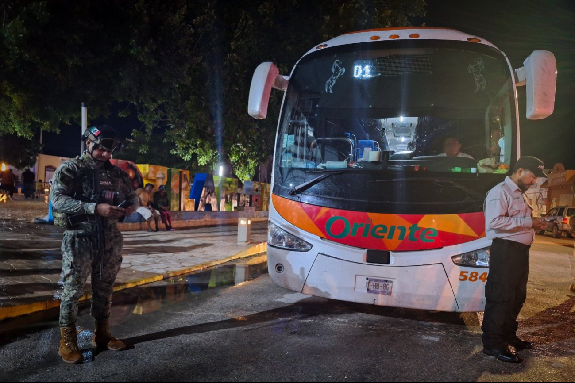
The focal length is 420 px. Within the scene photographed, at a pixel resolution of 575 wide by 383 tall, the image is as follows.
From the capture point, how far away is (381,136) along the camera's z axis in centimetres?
509

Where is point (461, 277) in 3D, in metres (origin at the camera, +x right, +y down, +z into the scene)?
(1.67, 0.83, 4.05)

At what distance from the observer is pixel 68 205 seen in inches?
138

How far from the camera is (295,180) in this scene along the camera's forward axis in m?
4.71

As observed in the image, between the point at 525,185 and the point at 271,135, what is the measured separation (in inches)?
485

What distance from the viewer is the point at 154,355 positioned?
141 inches

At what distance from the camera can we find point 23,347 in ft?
12.3

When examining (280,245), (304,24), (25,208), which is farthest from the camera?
(25,208)

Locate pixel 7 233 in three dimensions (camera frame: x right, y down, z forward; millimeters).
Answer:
(-6671, 1006, 10000)

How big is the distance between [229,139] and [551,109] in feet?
40.5

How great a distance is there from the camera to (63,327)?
349 cm

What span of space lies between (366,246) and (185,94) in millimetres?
13172

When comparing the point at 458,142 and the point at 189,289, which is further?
the point at 189,289

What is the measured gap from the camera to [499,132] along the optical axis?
4.66 meters

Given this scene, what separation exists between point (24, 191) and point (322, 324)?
27390 millimetres

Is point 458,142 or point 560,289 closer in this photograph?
point 458,142

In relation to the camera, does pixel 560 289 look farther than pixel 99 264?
Yes

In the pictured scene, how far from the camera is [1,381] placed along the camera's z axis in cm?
307

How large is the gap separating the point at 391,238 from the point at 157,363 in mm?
2398

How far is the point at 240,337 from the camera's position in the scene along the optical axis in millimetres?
4105

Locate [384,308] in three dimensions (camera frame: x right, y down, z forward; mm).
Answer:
(1234, 1496, 5348)

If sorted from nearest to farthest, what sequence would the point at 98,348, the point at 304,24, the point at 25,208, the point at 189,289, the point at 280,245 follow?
1. the point at 98,348
2. the point at 280,245
3. the point at 189,289
4. the point at 304,24
5. the point at 25,208

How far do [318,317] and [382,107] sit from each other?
2.54 metres
